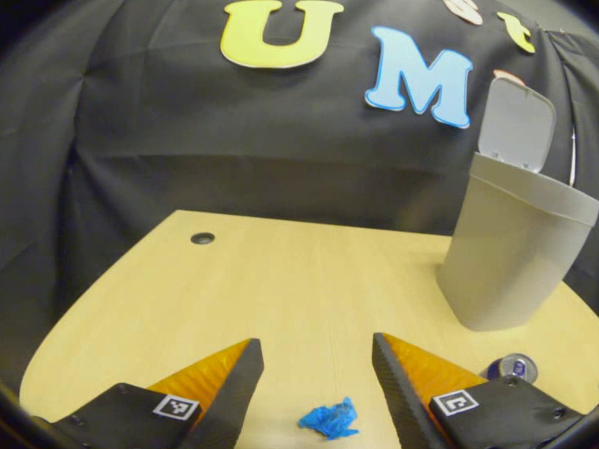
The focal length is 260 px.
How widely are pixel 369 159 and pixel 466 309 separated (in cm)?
49.4

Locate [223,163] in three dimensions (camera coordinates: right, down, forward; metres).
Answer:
(-0.215, -0.197, 0.676)

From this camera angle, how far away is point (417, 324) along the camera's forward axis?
36.5 cm

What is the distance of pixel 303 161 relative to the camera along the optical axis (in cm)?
67.0

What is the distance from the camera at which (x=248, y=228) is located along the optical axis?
66.5 centimetres

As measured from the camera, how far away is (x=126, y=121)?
59.4 cm

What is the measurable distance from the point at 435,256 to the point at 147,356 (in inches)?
26.57

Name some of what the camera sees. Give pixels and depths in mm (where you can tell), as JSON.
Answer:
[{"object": "crumpled paper", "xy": [329, 418]}, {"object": "desk", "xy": [290, 286], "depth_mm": 456}, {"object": "garbage bin", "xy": [515, 256], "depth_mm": 274}, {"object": "pop can", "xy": [513, 368]}]

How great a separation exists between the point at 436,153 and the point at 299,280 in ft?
1.816

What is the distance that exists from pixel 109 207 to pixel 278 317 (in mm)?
771

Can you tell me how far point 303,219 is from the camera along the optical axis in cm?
75.1

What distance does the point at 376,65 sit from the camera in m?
0.536

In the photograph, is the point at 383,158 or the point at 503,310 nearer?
the point at 503,310

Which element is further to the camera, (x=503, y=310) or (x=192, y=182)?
(x=192, y=182)

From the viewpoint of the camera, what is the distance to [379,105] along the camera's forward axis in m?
0.583

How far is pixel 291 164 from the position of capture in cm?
67.6

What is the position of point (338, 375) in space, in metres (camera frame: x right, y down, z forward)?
(0.049, 0.220, 0.268)
